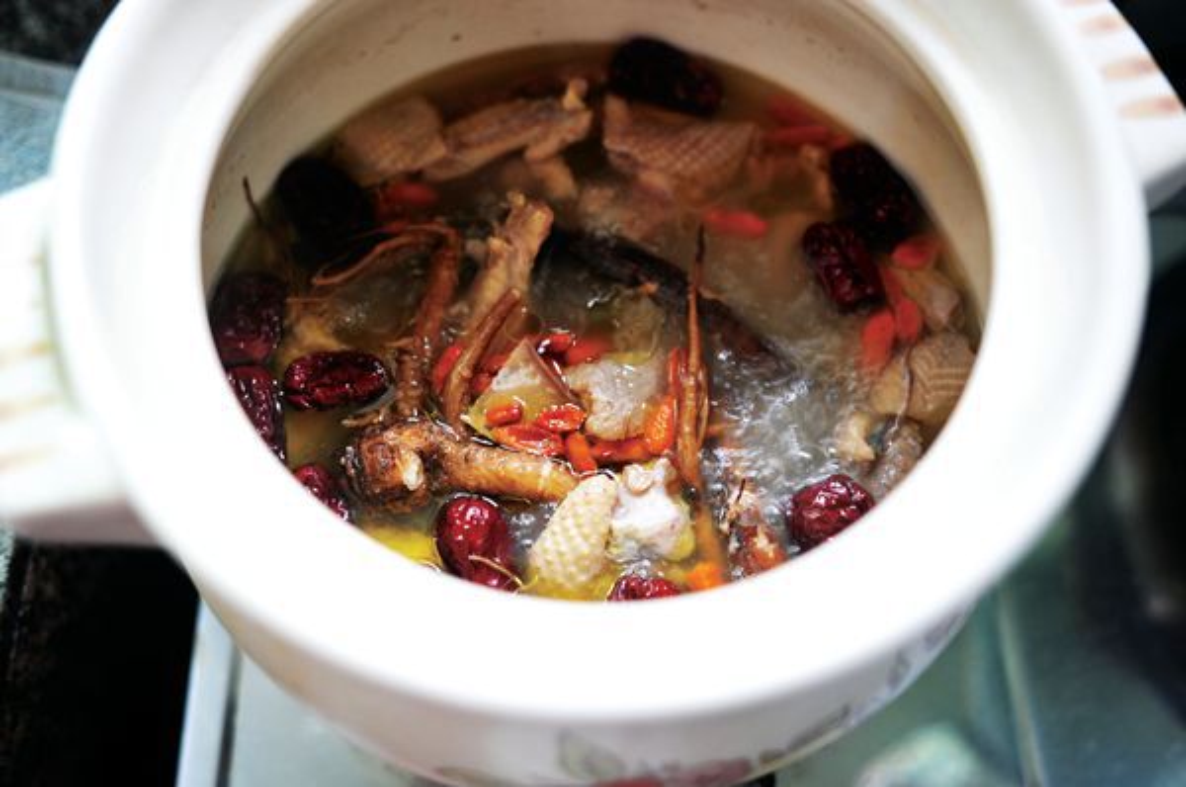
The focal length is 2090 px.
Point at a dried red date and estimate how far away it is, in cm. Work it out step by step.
Position in the image: (665, 78)
Edges: (611, 60), (722, 97)
Size in the image = √((722 − 611)² + (97 − 60)²) = 117 px
Actual size ≈ 2.7 cm
Depth = focal length × actual size ÷ size in the image = 2090 × 2.7 ÷ 117 = 48.2 cm
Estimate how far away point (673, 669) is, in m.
0.350
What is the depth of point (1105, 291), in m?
0.370
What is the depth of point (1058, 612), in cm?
55.7
